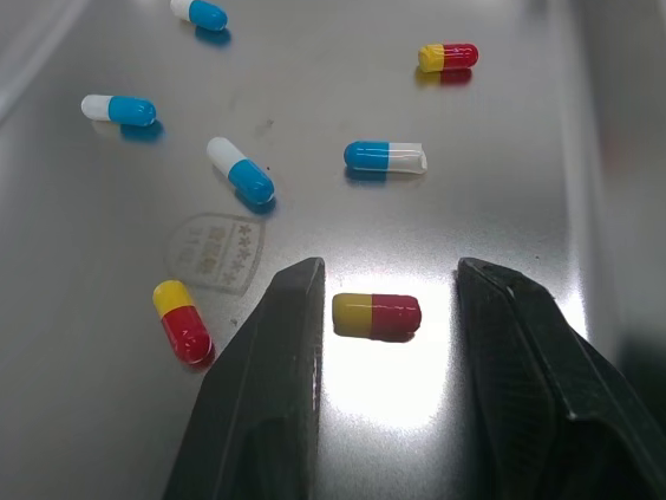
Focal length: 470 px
Q: The red-yellow capsule: how long in cm?
A: 1.9
Q: Along the viewing direction, how far away is the red-yellow capsule in cm?
A: 9.8
